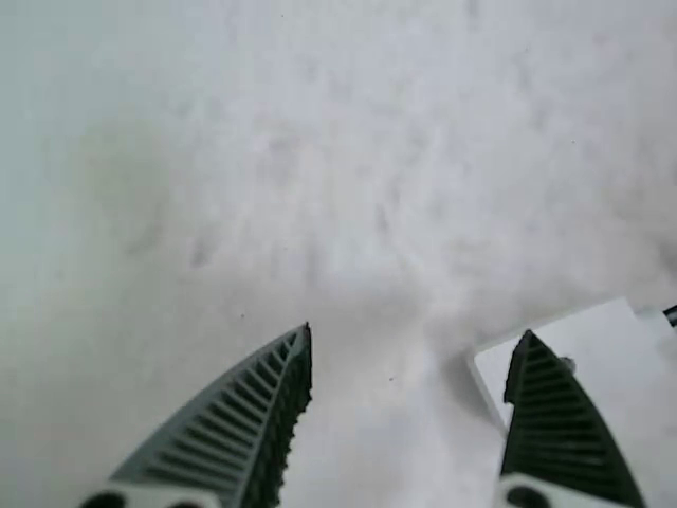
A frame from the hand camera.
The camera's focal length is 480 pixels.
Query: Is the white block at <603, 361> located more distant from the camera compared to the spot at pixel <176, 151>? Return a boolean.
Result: False
